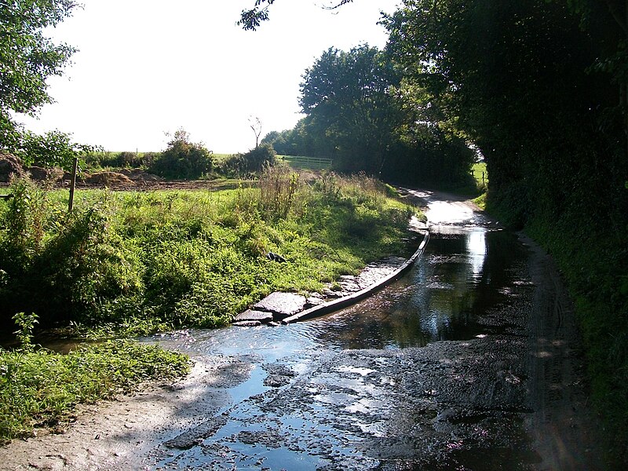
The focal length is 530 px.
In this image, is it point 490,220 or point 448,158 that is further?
point 448,158

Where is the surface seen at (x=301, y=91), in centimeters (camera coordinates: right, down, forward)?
(-152, -1804, 6644)

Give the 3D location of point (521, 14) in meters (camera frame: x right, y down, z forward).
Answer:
(5.26, -5.60, 13.45)

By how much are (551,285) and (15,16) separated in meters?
12.1

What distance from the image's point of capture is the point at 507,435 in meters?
5.06

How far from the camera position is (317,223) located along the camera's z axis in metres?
17.6

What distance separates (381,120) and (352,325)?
1978 inches

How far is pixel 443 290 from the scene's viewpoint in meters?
12.0

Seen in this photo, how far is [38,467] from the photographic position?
429cm

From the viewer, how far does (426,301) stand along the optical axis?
11039mm

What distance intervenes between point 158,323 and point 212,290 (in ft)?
4.76

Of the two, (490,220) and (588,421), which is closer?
(588,421)

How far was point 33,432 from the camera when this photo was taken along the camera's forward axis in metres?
4.86

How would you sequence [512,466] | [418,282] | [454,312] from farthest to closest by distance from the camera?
[418,282] → [454,312] → [512,466]

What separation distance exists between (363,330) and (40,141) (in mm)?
6939

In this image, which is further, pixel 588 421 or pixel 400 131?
pixel 400 131

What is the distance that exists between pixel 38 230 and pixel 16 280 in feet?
3.85

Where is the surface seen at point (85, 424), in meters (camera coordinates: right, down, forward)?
(-2.21, 1.83, 5.14)

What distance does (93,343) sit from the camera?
7.91 metres

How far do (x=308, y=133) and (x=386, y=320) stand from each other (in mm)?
65926

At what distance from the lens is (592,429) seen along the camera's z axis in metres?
4.99

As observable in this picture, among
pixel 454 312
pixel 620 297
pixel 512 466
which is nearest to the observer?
pixel 512 466

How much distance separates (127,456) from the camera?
15.1 ft
